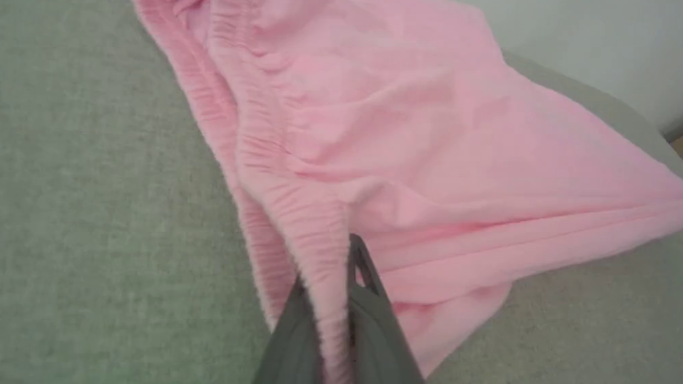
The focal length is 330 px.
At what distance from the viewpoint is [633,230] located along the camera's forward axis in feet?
0.557

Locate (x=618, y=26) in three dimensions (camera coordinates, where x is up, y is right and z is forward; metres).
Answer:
(0.293, 0.488, 0.571)

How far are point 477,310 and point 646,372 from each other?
0.128 m

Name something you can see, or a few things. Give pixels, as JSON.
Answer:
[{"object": "gathered waistband", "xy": [268, 143]}]

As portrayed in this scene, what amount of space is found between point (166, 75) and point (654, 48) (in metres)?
0.875

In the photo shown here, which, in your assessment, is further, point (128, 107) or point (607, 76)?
point (607, 76)

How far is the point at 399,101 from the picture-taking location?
16.8 centimetres

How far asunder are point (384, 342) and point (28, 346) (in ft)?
0.293

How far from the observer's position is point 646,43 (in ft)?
2.011

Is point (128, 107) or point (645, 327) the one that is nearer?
point (128, 107)

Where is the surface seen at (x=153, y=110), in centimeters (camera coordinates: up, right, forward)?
(3.2, -7.3, 13.2)

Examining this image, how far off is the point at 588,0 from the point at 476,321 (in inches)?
24.58

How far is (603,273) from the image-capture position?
19.2cm

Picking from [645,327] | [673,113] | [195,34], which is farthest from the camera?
[673,113]

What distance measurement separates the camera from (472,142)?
0.598 ft

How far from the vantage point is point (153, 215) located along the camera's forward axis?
110 mm

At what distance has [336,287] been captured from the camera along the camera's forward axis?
76 millimetres

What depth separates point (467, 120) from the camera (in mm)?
189
